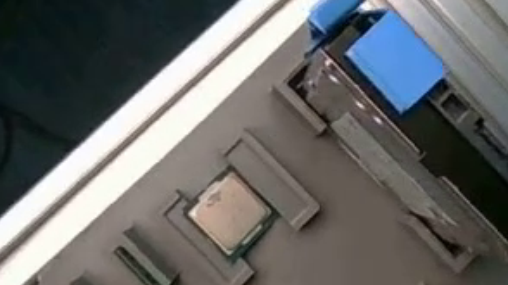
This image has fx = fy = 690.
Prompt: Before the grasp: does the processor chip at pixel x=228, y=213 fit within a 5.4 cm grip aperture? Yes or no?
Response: yes

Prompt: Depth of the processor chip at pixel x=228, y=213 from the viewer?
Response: 35.1 cm

